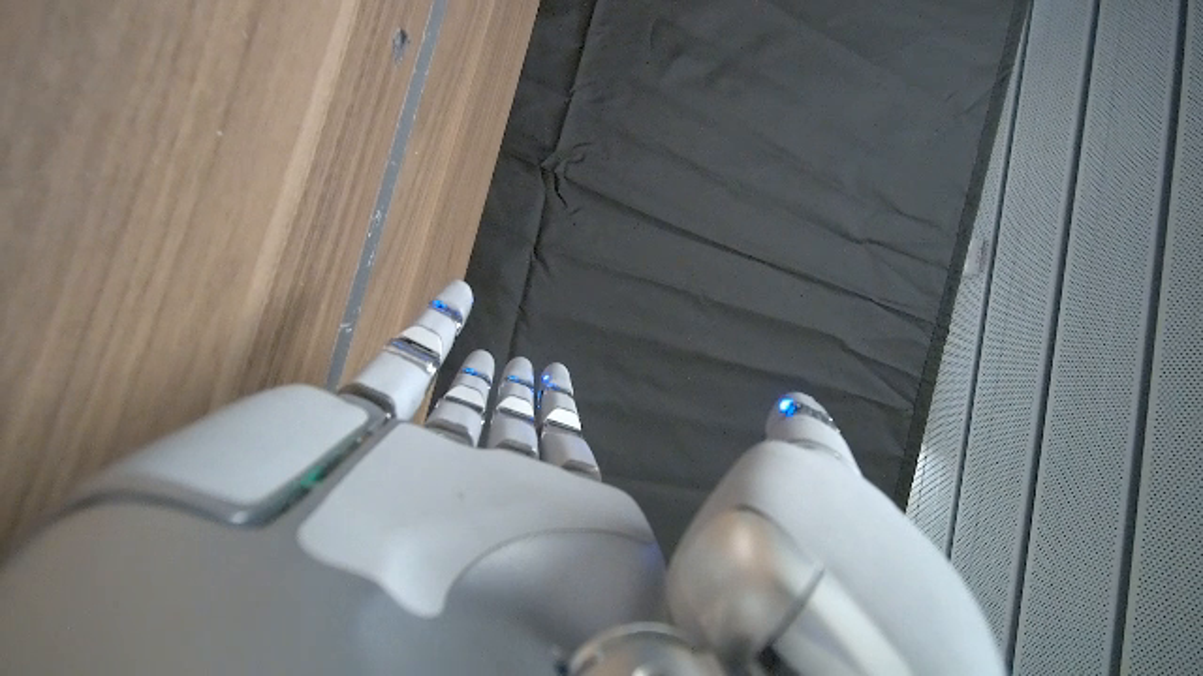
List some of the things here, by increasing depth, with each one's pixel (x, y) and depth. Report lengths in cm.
brown wooden panel: [438, 201]; 34.3 cm
dark gray fabric sheet: [711, 211]; 69.2 cm
gray perforated metal panel: [991, 519]; 124.0 cm
gray perforated metal panel: [931, 500]; 141.6 cm

